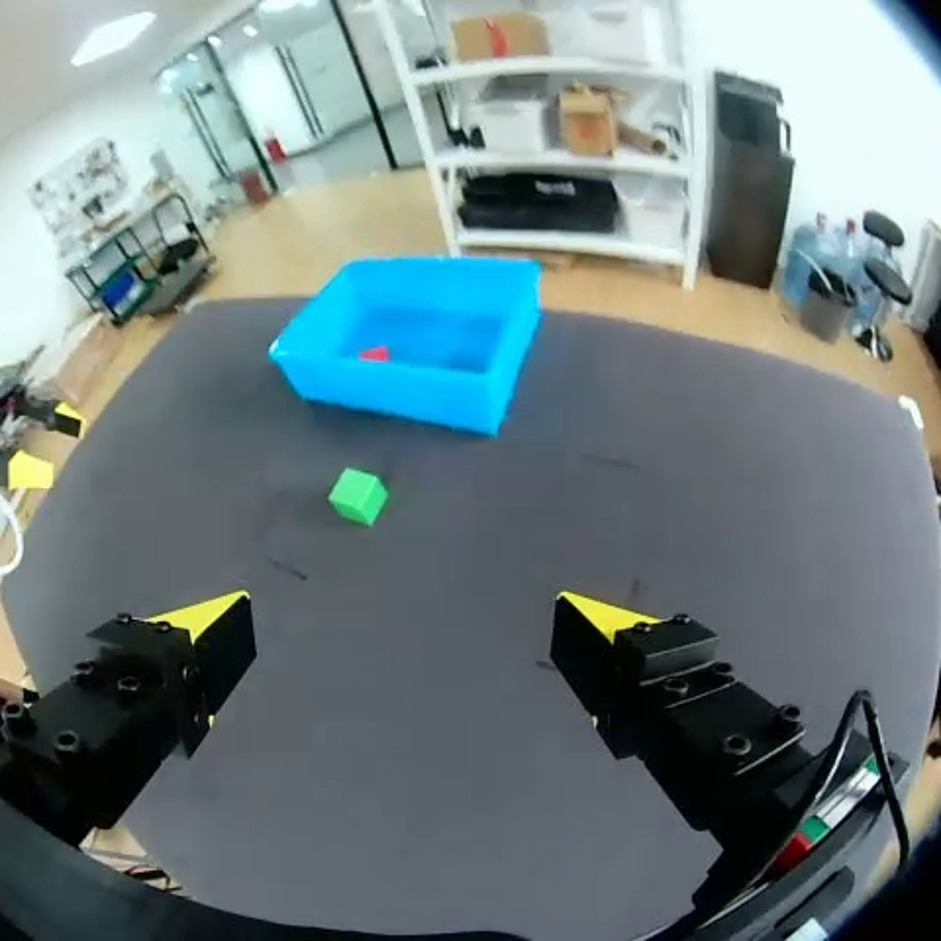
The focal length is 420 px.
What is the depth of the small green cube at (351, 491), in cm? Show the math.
Real span ≈ 4.3 cm
Opposite edges: (333, 482), (382, 507)
Span in pixels = √((382 − 333)² + (507 − 482)²) = 55 px
Depth = focal length × real span / span in pixels = 420 × 4.3 / 55 = 32.8 cm
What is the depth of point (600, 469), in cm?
30.2
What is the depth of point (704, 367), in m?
0.326
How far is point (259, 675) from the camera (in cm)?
27.3
